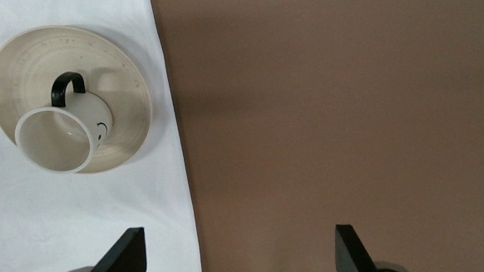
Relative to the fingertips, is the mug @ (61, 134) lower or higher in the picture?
Higher.

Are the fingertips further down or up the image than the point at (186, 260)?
Up.

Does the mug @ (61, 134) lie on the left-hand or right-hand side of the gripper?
Left.

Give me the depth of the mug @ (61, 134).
Around 49.0 cm.

